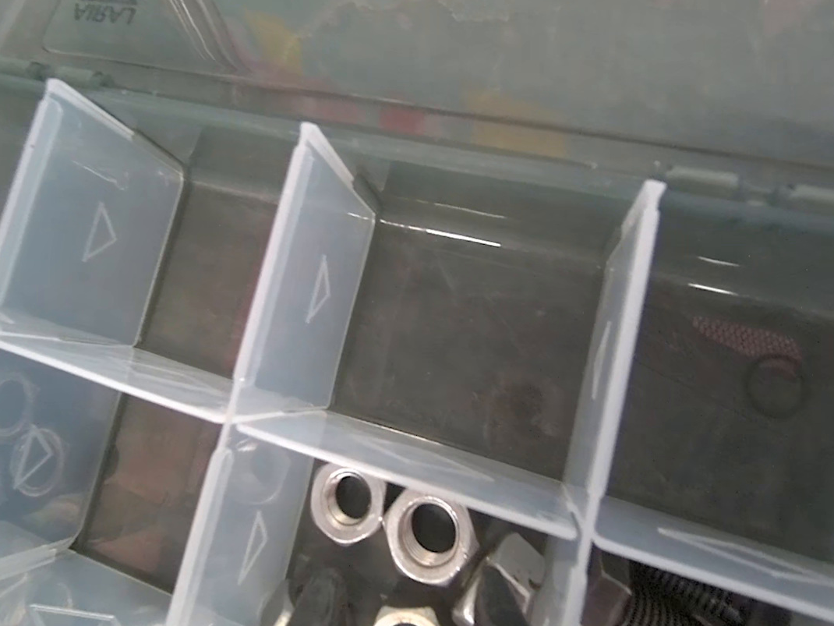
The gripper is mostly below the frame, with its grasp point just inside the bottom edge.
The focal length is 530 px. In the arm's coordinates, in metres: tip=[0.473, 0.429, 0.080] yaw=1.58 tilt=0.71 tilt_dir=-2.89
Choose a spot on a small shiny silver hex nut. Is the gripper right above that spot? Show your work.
Small shiny silver hex nut: at (523, 567)
Where the gripper would land: (442, 549)
Gap right in the picture ~ 0.022 m
Gap up in the picture ~ -0.003 m
Picture right, in the arm's axes = (cos(yaw), sin(yaw)) = (cos(1.58), sin(1.58)) = (-0.009, 1.000)
Picture up, in the arm's axes = (-sin(yaw), cos(yaw)) = (-1.000, -0.009)
Move = gap right * picture right + gap up * picture up = 0.022 * (-0.009, 1.000) + (-0.003) * (-1.000, -0.009) = (0.003, 0.022) m
New position = tip + move = (0.473, 0.429) + (0.003, 0.022) = (0.476, 0.451) m
Distance to move = sqrt(0.003**2 + 0.022**2) = 0.022 m
Lined up (within 0.02 m)? 0.022 >= 0.02, so no
